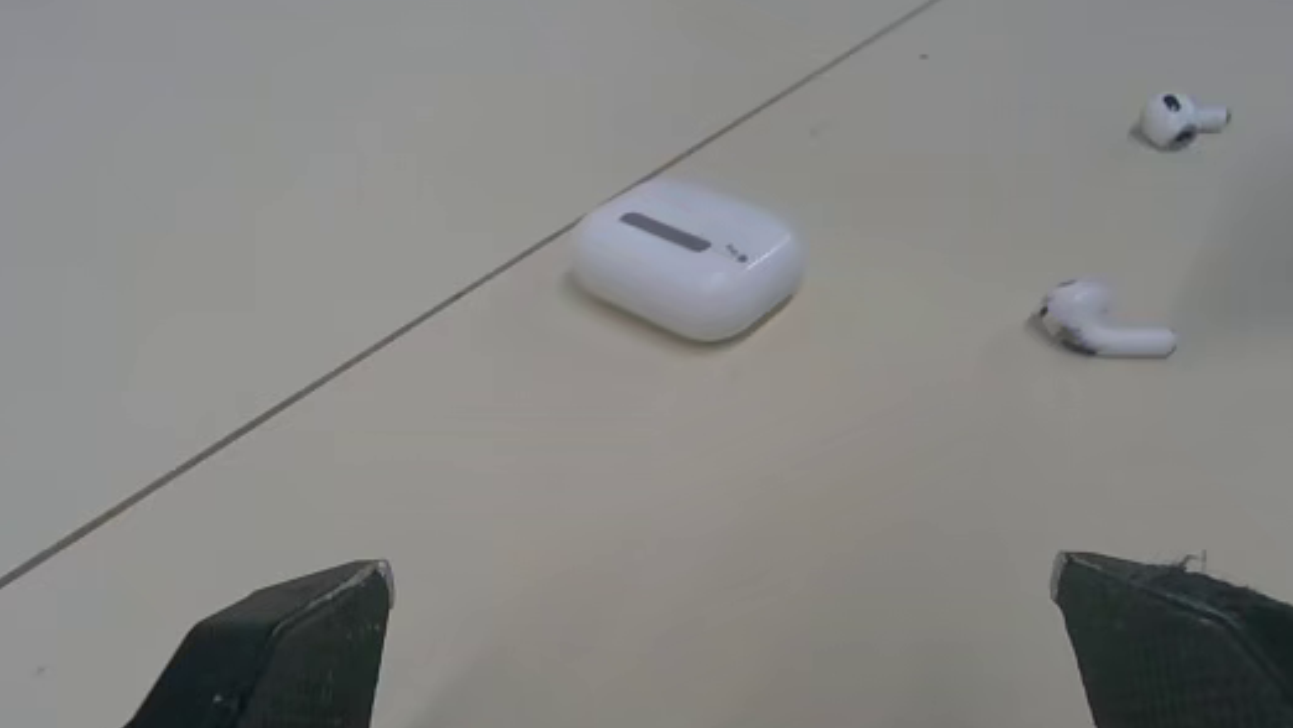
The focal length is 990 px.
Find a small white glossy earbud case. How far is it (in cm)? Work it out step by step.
Pixel: (677, 251)
Edges: (582, 220), (786, 297)
Apparent size = √((786 - 582)² + (297 - 220)²) = 218 px
Actual size ≈ 5.1 cm
Distance from the camera = focal length · actual size / apparent size = 990 · 5.1 / 218 = 23.2 cm
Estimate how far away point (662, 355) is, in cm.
22.8
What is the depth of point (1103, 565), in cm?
9.4
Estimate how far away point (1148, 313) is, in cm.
23.7
